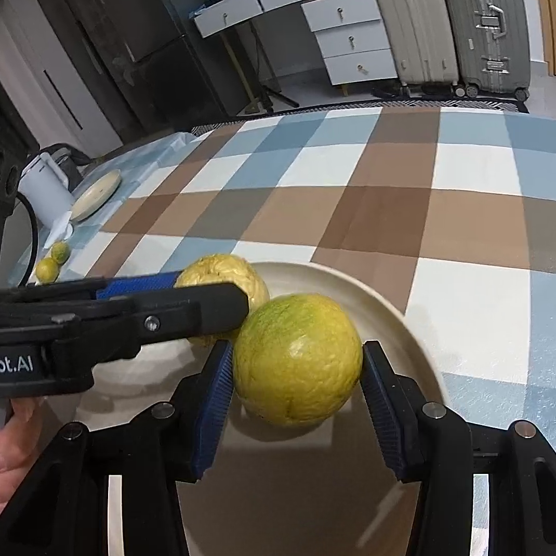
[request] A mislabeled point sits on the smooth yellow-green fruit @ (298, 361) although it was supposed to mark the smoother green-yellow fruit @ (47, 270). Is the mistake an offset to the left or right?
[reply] right
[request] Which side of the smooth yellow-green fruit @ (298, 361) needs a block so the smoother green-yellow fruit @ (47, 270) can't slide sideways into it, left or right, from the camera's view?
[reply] left
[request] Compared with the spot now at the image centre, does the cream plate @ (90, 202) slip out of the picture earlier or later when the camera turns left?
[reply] later
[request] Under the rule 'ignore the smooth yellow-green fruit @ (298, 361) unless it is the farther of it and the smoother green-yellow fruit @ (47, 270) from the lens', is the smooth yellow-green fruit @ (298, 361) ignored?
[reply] yes
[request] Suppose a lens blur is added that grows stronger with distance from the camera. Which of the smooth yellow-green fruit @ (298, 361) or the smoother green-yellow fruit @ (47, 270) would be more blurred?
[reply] the smoother green-yellow fruit
